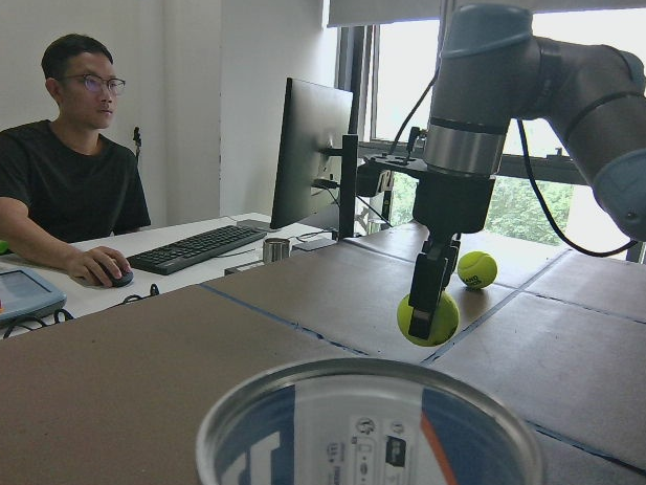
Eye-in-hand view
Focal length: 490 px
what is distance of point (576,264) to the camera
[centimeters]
105.3 cm.
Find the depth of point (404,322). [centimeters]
49.2 cm.
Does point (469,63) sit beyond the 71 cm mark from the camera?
No.
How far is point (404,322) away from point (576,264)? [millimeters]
728 mm.
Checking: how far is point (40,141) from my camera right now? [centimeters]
133.0 cm.
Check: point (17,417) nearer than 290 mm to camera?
No.
